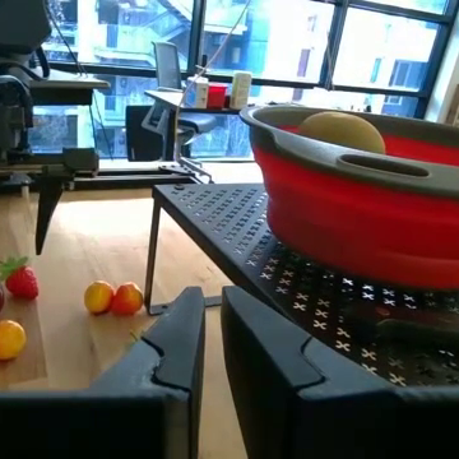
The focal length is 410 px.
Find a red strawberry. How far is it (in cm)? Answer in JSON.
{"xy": [19, 278], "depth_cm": 42.2}
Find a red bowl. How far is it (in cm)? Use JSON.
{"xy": [407, 217], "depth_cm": 18.4}
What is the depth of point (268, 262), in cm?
25.3
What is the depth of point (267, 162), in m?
0.229
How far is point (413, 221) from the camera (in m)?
0.185
